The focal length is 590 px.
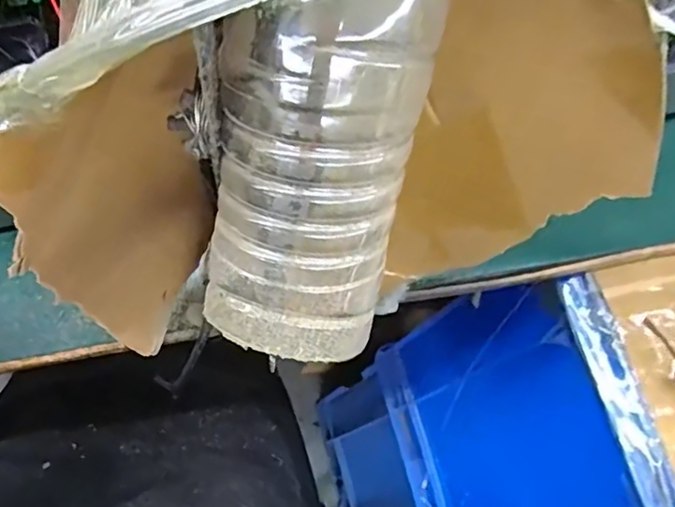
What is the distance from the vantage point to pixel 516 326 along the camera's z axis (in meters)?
0.486

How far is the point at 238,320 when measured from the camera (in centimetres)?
21.1

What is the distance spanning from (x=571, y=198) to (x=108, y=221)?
19.2 centimetres

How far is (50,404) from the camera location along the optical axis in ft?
1.684

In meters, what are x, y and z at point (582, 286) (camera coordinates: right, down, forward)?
(0.148, 0.024, 0.422)

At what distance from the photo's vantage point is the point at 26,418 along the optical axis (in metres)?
0.498

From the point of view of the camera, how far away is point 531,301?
18.17 inches

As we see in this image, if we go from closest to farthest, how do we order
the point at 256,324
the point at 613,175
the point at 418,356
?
the point at 256,324, the point at 613,175, the point at 418,356

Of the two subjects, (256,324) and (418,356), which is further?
(418,356)

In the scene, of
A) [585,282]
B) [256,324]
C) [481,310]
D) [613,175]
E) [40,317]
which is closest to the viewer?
[256,324]

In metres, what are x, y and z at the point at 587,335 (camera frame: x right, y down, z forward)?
(0.149, 0.054, 0.414)

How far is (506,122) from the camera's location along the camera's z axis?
0.259 m

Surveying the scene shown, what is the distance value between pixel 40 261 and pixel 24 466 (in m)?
0.317

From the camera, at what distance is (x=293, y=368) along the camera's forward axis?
1.074 metres

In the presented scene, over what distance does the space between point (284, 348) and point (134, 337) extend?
13.5 centimetres

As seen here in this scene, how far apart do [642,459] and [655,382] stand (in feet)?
0.150

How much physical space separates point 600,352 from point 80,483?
0.383m

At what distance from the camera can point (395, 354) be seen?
71.8 cm

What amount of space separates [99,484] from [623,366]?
37.9 cm

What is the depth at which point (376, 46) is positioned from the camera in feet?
0.594

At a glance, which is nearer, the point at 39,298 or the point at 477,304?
the point at 39,298

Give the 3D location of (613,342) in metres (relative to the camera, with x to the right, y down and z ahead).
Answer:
(0.161, 0.057, 0.407)

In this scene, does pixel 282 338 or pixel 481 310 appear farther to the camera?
pixel 481 310
